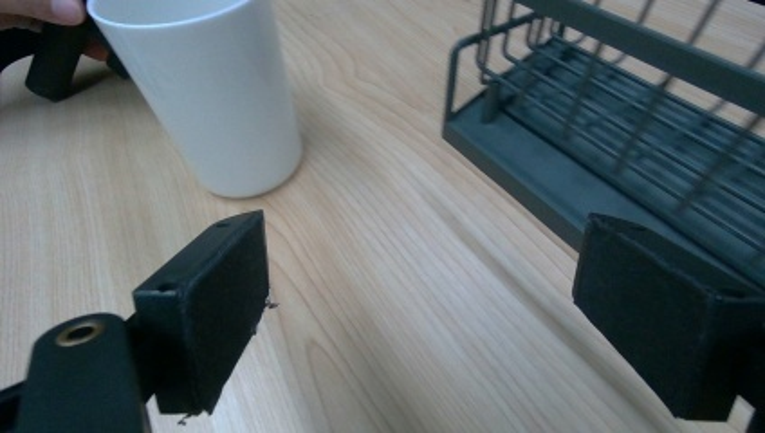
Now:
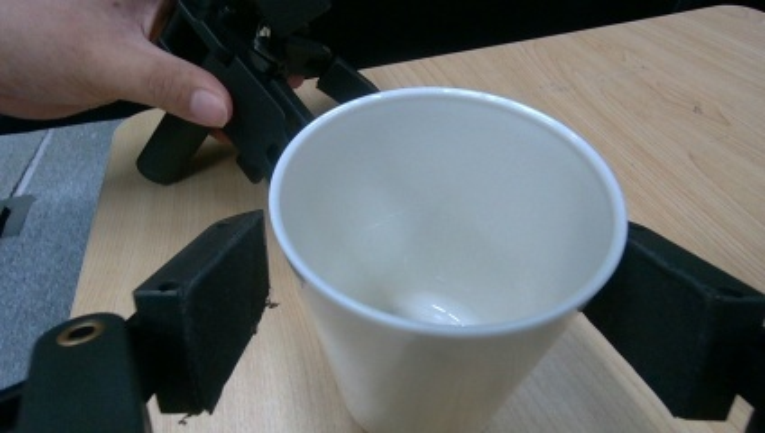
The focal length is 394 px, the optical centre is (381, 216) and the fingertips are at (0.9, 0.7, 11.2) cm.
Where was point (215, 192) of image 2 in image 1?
[99, 100]
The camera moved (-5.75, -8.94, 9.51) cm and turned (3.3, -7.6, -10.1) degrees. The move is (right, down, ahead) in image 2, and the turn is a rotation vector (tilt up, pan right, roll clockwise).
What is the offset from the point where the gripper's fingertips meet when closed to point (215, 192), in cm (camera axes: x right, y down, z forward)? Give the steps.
Match in image 1: (99, 100)
Lens distortion: small
Corrected for the turn = (99, 100) rotated by (-3.3, 7.6, 10.1) degrees = (195, 93)
Shift in y = 93 - 192 = -99 px
Pixels from centre = 93 - 216 = -123 px
Depth = (focal length × move down - pixels from centre × move ahead) / shift = (394 × (-8.94) - (-123) × 9.51) / (-99) = (-3522.36 - (-1169.73)) / (-99) = -2352.63 / (-99) = 23.8 cm
Right of the camera = (x - centre x) × depth / focal length = (215 - 381) × 23.8 / 394 = -10.0 cm
Down from the camera = (y - centre y) × depth / focal length = (192 - 216) × 23.8 / 394 = -1.4 cm
Offset = (right, down, depth) - fingertips = (-10.0, -1.4, 23.8) - (0.9, 0.7, 11.2) = (-10.9, -2.1, 12.6) cm
Between the fingers? no
